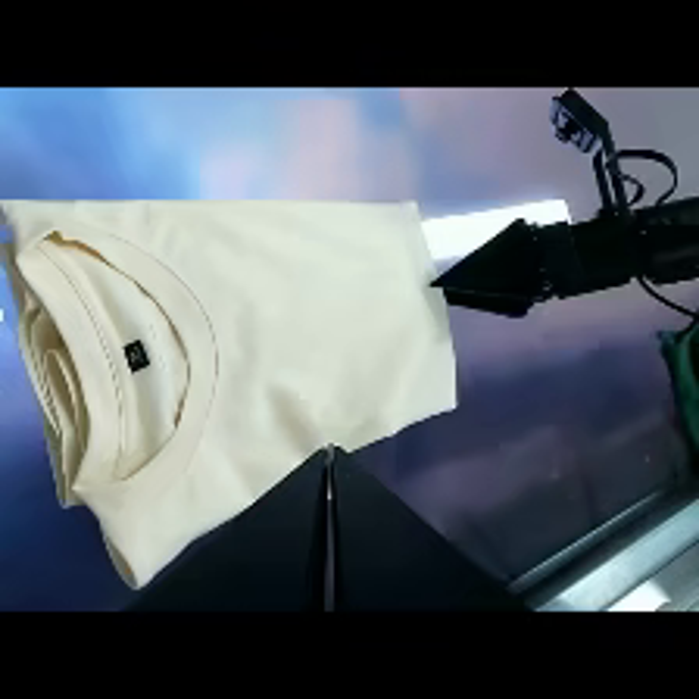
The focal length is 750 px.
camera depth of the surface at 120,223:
48.0 cm.
